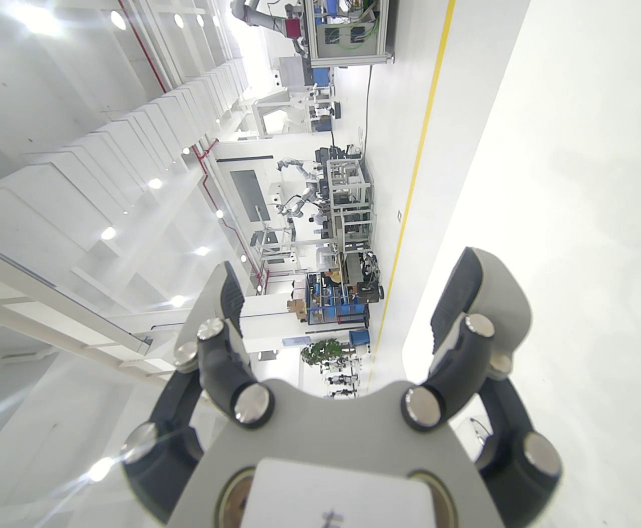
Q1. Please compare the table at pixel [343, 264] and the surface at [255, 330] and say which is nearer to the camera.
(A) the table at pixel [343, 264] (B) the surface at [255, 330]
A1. (A)

